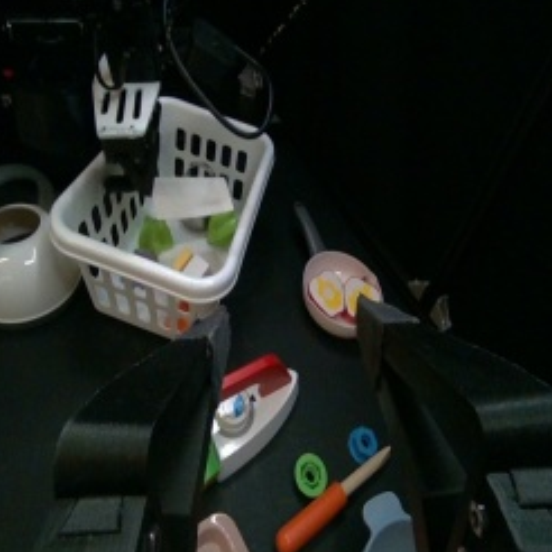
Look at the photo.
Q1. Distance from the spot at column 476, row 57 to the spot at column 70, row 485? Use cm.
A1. 50.0

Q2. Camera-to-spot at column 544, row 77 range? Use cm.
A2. 36.1

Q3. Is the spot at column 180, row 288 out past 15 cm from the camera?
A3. yes

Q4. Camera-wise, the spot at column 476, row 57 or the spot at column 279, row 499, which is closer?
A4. spot at column 279, row 499

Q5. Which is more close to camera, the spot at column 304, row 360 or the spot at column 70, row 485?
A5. spot at column 70, row 485

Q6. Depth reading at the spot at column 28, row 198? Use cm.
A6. 46.9

